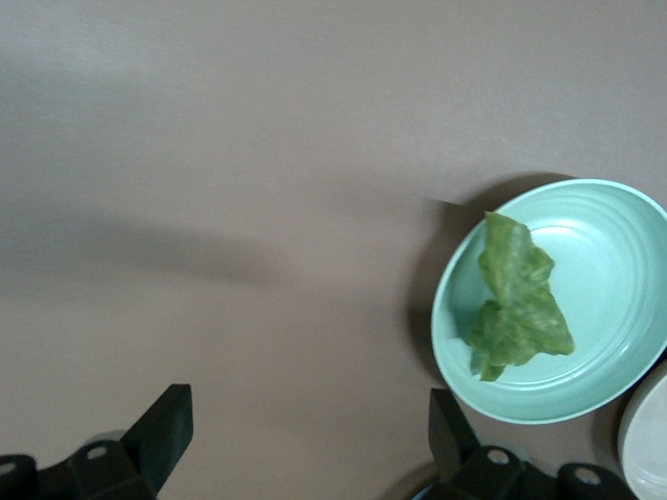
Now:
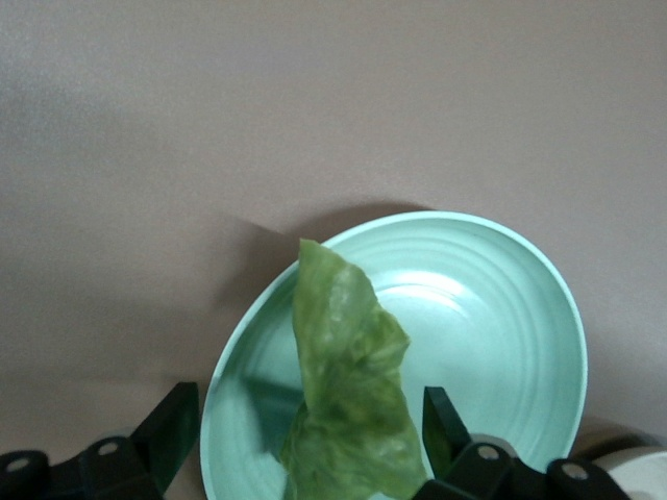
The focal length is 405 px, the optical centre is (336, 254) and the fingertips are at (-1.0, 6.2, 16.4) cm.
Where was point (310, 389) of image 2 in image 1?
[501, 294]
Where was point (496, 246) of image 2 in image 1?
[612, 195]
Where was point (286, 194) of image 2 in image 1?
[463, 180]
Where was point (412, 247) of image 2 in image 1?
[549, 202]
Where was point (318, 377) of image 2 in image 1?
[506, 287]
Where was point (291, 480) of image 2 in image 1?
[480, 351]
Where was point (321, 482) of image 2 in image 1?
[506, 347]
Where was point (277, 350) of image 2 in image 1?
[464, 276]
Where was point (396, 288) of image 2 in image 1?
[538, 229]
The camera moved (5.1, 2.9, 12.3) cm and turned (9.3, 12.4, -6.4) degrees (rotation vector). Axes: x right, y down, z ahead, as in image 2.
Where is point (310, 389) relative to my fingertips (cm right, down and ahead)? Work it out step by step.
Match in image 1: (501, 294)
Lens distortion: small
Corrected for the turn = (501, 294) rotated by (-9.3, -12.4, 6.4) degrees = (400, 371)
Shift in x = 400 - 310 = 90 px
Pixels from centre = 400 - 336 = 64 px
Depth = (focal length * move right - pixels from centre * move ahead) / shift = (405 * 5.1 - 64 * 12.3) / 90 = (2065.5 - 787.2) / 90 = 1278.3 / 90 = 14.2 cm
Right of the camera = (x - centre x) * depth / focal length = (310 - 336) * 14.2 / 405 = -0.9 cm
Down from the camera = (y - centre y) * depth / focal length = (389 - 254) * 14.2 / 405 = 4.7 cm
Offset = (right, down, depth) - fingertips = (-0.9, 4.7, 14.2) - (-1.0, 6.2, 16.4) = (0.1, -1.5, -2.2) cm
Between the fingers? maybe
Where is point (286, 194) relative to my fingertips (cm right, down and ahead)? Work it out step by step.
Match in image 1: (463, 180)
Lens distortion: small
Corrected for the turn = (463, 180) rotated by (-9.3, -12.4, 6.4) degrees = (374, 257)
Shift in x = 374 - 286 = 88 px
Pixels from centre = 374 - 336 = 38 px
Depth = (focal length * move right - pixels from centre * move ahead) / shift = (405 * 5.1 - 38 * 12.3) / 88 = (2065.5 - 467.4) / 88 = 1598.1 / 88 = 18.2 cm
Right of the camera = (x - centre x) * depth / focal length = (286 - 336) * 18.2 / 405 = -2.2 cm
Down from the camera = (y - centre y) * depth / focal length = (194 - 254) * 18.2 / 405 = -2.7 cm
Offset = (right, down, depth) - fingertips = (-2.2, -2.7, 18.2) - (-1.0, 6.2, 16.4) = (-1.2, -8.9, 1.8) cm
Between the fingers? no
